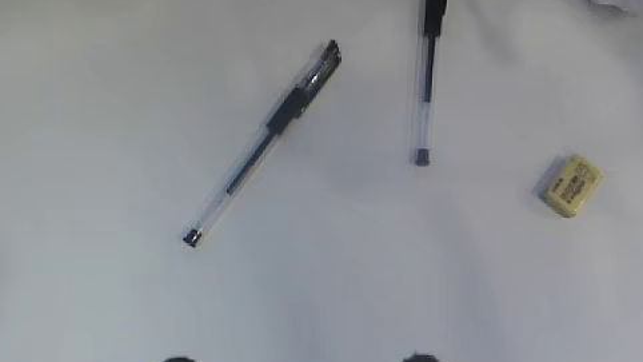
To pick up the eraser at (571, 185), how wide is it across?
Answer:
23 mm
What is the real-world size of the eraser at (571, 185) at its longest?
(1) 61 mm (2) 36 mm
Answer:
(2)
